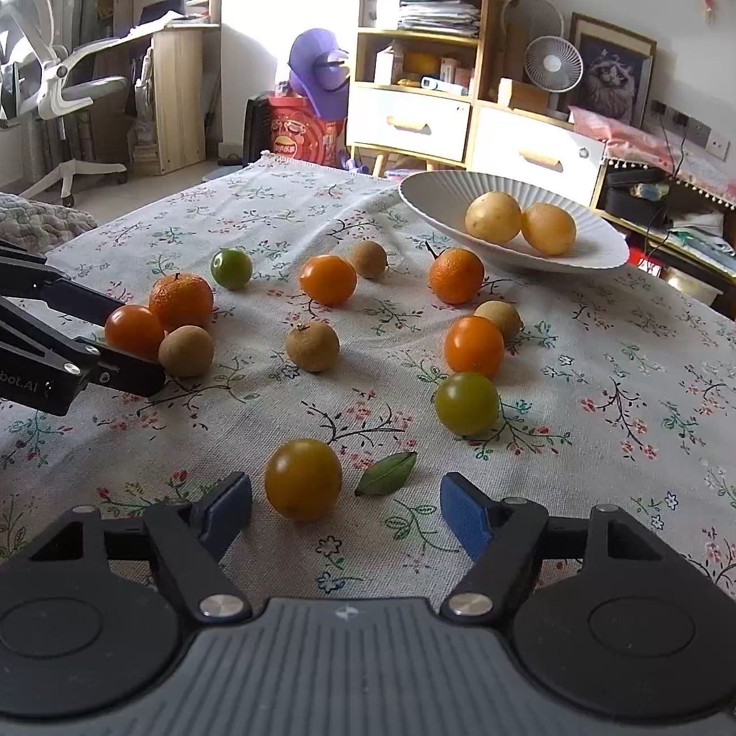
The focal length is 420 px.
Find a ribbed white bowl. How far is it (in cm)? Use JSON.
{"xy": [428, 195], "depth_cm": 35.2}
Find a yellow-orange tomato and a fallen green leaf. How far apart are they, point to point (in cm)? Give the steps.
Yellow-orange tomato: pixel (302, 479), depth: about 14.0 cm
Fallen green leaf: pixel (386, 473), depth: about 16.6 cm
Gap in the image plane: about 3.1 cm
Depth gap = 16.6 - 14.0 = 2.6 cm
Straight-line distance = sqrt(gap in the image plane^2 + depth gap^2) = sqrt(3.1^2 + 2.6^2) = 4.0 cm
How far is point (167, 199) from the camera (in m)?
0.387
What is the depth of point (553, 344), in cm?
23.4
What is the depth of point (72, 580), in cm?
5.3
